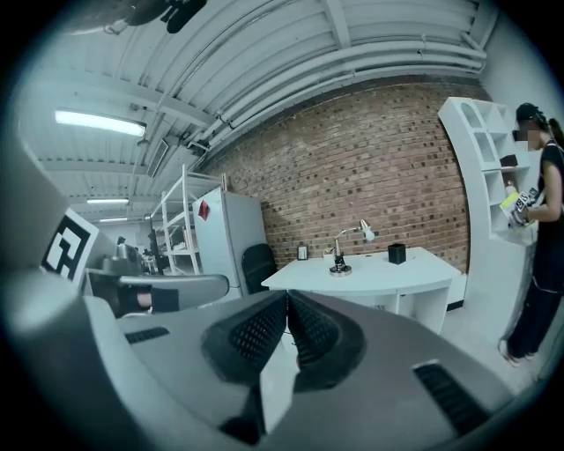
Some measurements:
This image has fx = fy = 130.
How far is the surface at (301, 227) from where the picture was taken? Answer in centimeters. around 135.8 centimeters
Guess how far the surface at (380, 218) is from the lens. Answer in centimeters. around 101.2 centimeters
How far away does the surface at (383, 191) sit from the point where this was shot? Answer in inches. around 38.7 inches
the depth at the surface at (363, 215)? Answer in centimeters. around 107.9 centimeters
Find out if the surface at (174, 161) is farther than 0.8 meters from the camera yes
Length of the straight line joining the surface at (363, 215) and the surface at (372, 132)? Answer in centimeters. around 79.5 centimeters
